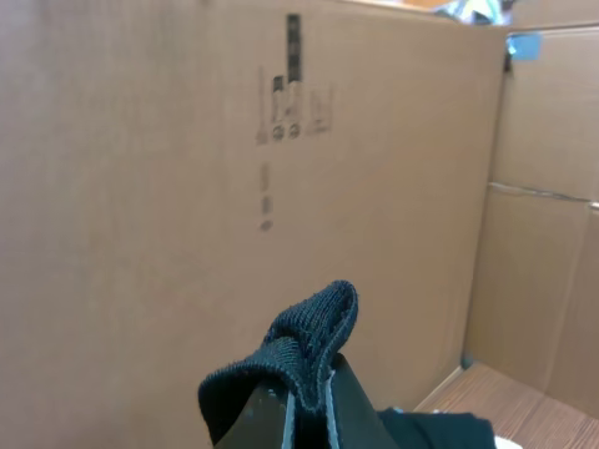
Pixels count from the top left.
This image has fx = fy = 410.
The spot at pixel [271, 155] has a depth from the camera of 43 cm.
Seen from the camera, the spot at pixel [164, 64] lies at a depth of 32 cm.
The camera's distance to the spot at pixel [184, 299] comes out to 40 cm.
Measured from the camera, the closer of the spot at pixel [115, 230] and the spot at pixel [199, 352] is the spot at pixel [115, 230].
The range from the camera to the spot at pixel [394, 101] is 56 cm.
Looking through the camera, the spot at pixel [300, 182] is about 47 cm away.
